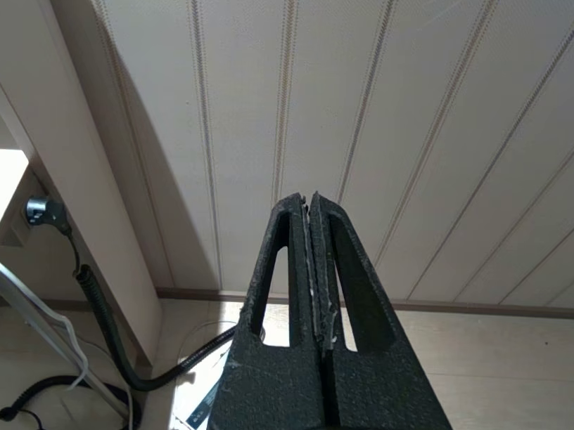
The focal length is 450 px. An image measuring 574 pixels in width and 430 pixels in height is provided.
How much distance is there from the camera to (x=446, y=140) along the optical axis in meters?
0.75

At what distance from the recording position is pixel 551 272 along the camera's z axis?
1051mm

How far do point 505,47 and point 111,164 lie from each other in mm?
664

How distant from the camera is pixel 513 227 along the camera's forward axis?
92.4 centimetres

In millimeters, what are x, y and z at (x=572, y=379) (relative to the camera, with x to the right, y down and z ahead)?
(711, 412, 1138)

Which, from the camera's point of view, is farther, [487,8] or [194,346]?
[194,346]

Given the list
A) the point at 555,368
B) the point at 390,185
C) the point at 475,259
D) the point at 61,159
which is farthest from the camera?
the point at 555,368

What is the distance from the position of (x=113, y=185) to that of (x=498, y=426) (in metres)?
1.02

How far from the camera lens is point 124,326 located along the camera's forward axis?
2.920 feet

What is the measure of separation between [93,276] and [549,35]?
716 millimetres

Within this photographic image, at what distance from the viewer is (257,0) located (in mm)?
579

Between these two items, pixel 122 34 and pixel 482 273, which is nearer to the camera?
pixel 122 34

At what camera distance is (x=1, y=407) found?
1052mm

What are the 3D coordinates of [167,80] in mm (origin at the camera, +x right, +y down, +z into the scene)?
(-184, -204, 680)

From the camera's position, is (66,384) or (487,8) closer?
(487,8)

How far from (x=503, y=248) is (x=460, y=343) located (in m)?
0.32

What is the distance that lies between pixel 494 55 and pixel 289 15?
0.926ft

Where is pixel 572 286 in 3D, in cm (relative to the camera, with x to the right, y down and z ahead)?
(68.4, 17.3, 110.3)

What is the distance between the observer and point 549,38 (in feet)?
1.97

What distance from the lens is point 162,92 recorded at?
69.9 centimetres

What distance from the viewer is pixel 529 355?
1.16 meters

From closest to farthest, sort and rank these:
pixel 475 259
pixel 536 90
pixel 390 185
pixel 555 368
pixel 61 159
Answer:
pixel 61 159 → pixel 536 90 → pixel 390 185 → pixel 475 259 → pixel 555 368

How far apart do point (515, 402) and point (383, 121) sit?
813mm
